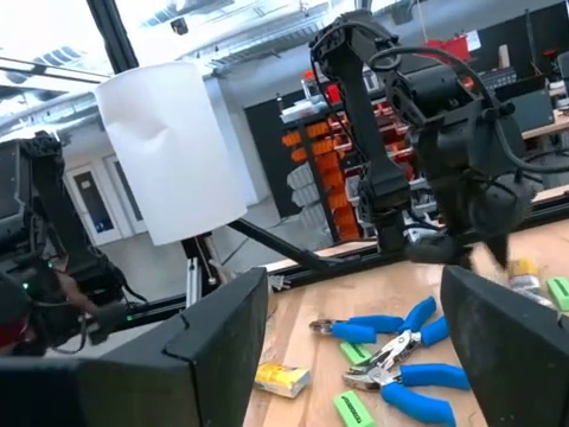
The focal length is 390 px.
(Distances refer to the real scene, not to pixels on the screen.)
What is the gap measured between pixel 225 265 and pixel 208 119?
0.245 meters

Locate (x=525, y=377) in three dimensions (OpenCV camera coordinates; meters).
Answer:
(0.044, 0.030, 0.066)

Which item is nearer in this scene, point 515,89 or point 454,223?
point 454,223

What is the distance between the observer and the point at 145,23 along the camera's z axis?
4.158m

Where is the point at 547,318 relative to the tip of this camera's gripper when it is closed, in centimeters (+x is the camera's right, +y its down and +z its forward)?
(3.0, 0.0, -3.9)

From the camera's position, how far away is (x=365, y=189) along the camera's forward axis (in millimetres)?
655

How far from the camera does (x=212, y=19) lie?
169.38 inches

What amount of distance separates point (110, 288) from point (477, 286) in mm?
849

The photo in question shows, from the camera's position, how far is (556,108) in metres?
2.153

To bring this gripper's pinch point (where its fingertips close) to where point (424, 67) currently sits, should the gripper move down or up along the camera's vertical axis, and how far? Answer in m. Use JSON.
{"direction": "up", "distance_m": 0.189}

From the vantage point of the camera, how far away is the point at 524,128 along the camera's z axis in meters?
1.980

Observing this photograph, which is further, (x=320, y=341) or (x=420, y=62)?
(x=320, y=341)

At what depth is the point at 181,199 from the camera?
1.861ft

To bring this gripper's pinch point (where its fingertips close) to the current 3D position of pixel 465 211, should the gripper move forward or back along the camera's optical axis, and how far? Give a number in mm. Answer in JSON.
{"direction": "forward", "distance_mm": 323}

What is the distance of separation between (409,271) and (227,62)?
485.8 cm

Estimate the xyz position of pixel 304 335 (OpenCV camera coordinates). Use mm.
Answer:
(29, 170, 535)

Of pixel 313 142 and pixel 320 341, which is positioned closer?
pixel 320 341

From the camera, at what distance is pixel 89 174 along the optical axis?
5180mm

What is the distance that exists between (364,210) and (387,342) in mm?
293

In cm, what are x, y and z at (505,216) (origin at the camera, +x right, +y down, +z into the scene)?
(24.1, 0.3, 39.8)

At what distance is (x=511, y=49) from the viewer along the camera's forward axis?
4.329 m

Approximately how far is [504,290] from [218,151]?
0.544 meters

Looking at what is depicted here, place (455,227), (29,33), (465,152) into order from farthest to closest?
(29,33)
(455,227)
(465,152)

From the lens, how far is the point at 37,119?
523.3cm

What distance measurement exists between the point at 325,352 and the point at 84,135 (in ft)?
18.230

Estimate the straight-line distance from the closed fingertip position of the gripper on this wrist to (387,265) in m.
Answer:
0.589

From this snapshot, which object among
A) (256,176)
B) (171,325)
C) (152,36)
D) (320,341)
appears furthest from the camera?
(256,176)
